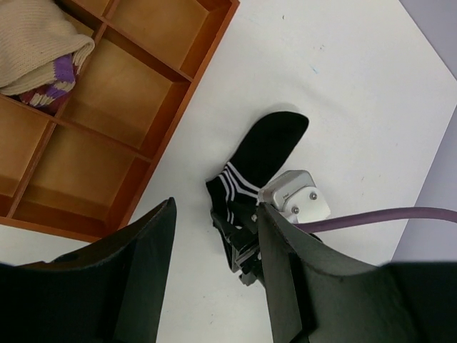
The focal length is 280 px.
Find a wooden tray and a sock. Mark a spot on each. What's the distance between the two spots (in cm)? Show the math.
Wooden tray: pixel (76, 167), depth ≈ 26.4 cm
Sock: pixel (268, 143), depth ≈ 38.1 cm
Difference across the image ≈ 20.3 cm
Depth difference = 38.1 - 26.4 = 11.7 cm
Total distance = sqrt(difference across the image^2 + depth difference^2) = sqrt(20.3^2 + 11.7^2) = 23.4 cm
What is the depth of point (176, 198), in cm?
33.8
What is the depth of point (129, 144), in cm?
28.5
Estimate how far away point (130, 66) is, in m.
0.265
